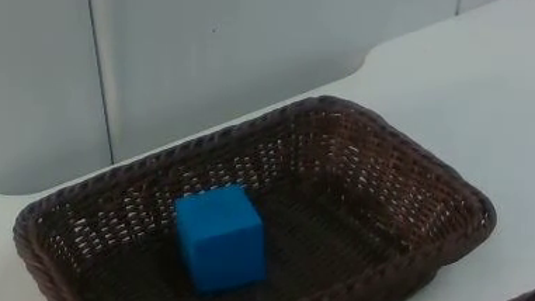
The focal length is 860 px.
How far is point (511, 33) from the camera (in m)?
0.86
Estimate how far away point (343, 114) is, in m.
0.67
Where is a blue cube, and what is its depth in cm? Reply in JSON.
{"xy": [221, 239], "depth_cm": 57.1}
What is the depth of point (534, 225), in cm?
65.5
